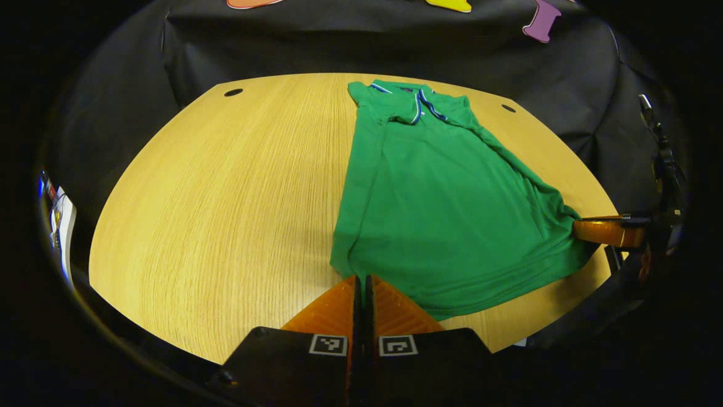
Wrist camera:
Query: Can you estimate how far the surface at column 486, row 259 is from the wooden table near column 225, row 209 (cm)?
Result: 27.4 cm
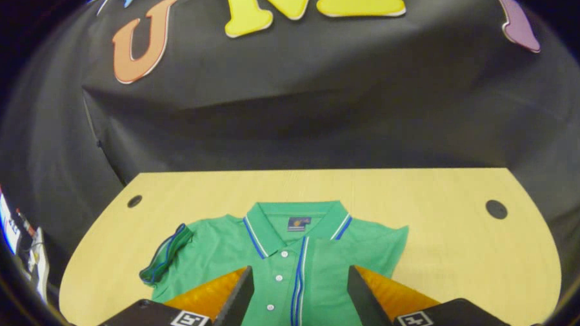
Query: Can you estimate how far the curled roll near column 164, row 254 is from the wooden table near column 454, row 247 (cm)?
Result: 44.3 cm
